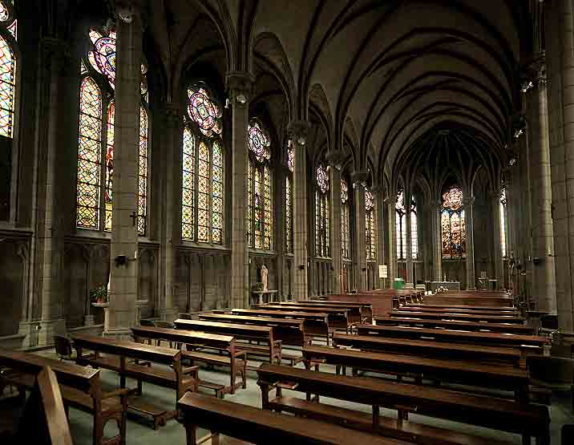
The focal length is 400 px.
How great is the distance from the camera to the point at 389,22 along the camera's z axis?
2002 centimetres

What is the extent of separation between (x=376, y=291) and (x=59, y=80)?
17425 millimetres

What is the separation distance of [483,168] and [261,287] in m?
31.3

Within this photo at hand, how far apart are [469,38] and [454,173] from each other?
78.3 ft

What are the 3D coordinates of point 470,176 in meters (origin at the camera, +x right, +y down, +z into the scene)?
(18.83, -4.68, 41.16)

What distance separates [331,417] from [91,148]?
13.0 m

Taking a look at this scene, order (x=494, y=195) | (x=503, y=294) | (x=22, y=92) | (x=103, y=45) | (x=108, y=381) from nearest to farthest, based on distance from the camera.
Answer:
(x=108, y=381) → (x=22, y=92) → (x=103, y=45) → (x=503, y=294) → (x=494, y=195)

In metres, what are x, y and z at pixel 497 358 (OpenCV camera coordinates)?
(2.88, 1.87, 5.51)

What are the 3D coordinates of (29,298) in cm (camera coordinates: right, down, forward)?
(-727, 215, 1134)

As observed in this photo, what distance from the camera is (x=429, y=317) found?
962 centimetres

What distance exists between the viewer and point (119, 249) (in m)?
9.34

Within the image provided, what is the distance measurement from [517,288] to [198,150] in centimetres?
1756

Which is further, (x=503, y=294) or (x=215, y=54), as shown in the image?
(x=503, y=294)

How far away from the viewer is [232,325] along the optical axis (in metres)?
7.28

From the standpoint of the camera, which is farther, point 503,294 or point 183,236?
point 503,294

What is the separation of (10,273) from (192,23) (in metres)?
11.5

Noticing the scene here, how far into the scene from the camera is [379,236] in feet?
104

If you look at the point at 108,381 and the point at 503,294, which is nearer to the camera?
the point at 108,381

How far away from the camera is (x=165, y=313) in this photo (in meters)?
15.8

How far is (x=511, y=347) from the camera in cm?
649

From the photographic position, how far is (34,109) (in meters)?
11.9

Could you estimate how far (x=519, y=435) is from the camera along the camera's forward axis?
4.71m

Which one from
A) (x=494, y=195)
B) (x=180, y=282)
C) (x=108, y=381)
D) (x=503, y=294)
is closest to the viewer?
(x=108, y=381)
